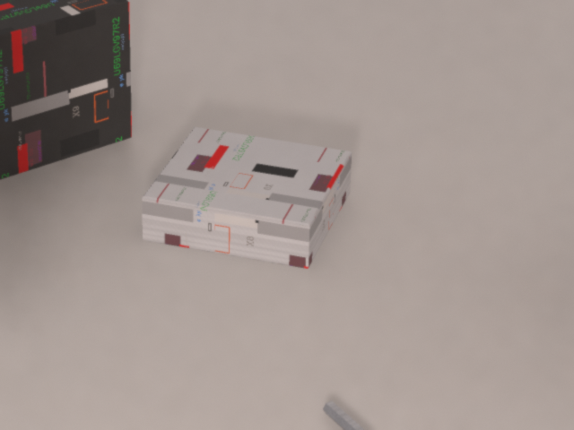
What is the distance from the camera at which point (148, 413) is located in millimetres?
795

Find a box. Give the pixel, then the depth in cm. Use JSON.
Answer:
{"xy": [247, 197], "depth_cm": 90.6}

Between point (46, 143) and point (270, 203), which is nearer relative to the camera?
point (270, 203)

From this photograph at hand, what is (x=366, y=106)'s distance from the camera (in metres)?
1.05

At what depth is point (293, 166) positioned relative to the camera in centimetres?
93.4

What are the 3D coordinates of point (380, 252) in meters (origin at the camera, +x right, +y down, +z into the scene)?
(0.045, 0.018, 0.913)

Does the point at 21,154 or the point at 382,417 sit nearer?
the point at 382,417

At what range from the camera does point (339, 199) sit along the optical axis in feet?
3.08

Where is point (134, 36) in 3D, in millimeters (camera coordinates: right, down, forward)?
(-90, -105, 1120)

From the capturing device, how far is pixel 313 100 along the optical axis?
105.2 cm

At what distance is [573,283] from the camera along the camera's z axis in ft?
2.93

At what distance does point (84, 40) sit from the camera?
96.1cm

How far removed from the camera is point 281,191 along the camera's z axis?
91.2cm

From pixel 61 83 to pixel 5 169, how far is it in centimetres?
5.2

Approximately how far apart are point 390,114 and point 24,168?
0.20 metres

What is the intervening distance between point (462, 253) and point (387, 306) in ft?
0.20

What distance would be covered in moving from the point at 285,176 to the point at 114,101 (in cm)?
11.7

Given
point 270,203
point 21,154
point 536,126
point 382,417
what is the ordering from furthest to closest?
point 536,126 > point 21,154 > point 270,203 > point 382,417
